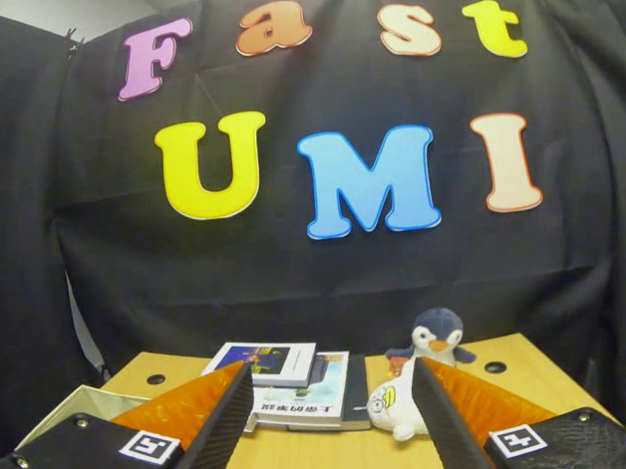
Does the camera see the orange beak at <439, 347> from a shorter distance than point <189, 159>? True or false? true
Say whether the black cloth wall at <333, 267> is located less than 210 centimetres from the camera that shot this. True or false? true
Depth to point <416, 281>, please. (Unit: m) About 0.837 metres.
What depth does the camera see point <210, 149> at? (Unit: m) I'd estimate 0.874 metres.
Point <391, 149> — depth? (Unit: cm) 80.7 centimetres from the camera.
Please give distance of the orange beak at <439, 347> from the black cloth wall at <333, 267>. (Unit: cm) That's roughly 39.1 centimetres.
